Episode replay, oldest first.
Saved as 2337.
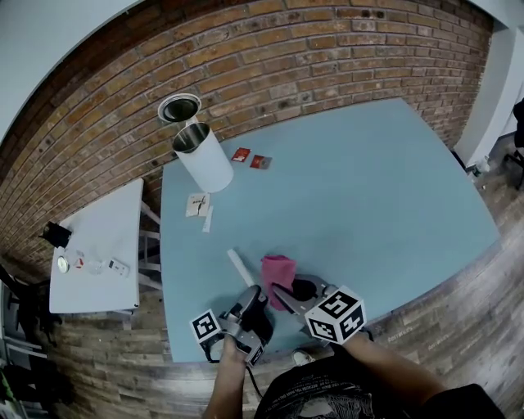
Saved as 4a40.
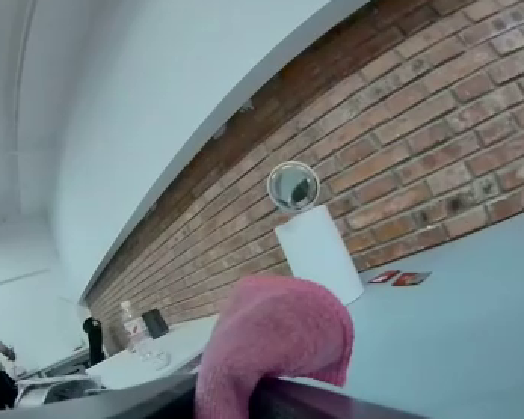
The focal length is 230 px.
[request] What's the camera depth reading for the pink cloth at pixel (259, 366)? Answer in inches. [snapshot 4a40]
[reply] About 2.9 in.
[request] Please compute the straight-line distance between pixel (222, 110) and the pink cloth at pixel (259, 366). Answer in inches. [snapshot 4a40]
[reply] Estimated: 31.9 in.
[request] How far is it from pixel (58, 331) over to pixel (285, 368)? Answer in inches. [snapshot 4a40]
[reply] Around 150.8 in.
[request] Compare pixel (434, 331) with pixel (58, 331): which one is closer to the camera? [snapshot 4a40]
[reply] Pretty sure it's pixel (434, 331).
